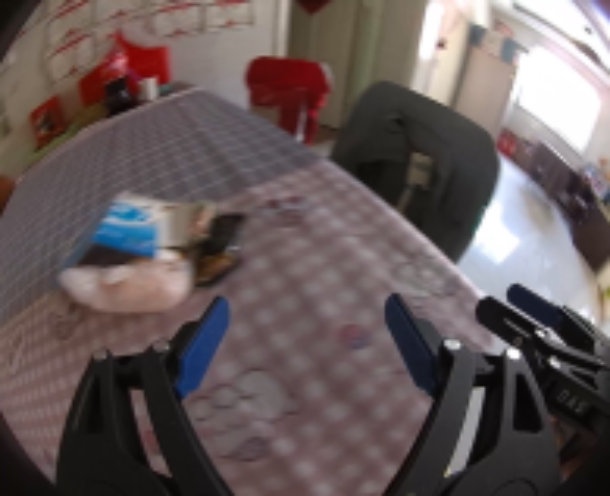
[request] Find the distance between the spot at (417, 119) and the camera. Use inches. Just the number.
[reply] 22.4
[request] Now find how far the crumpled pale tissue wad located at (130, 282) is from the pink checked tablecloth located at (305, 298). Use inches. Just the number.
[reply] 5.9
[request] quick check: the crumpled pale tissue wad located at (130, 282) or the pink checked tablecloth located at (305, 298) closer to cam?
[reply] crumpled pale tissue wad
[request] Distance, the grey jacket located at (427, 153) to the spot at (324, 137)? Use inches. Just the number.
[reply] 65.9
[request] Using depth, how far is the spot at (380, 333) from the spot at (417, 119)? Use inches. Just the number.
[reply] 24.6
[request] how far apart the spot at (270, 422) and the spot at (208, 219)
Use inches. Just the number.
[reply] 8.1
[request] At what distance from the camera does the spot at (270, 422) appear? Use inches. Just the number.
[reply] 5.0
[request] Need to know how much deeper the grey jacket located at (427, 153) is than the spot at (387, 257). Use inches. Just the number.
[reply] 13.4
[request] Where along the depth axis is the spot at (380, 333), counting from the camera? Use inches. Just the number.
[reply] 7.1
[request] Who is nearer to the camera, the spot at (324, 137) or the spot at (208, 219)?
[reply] spot at (208, 219)
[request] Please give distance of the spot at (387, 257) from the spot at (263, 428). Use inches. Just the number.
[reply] 7.8
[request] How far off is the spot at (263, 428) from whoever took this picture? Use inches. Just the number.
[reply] 4.9
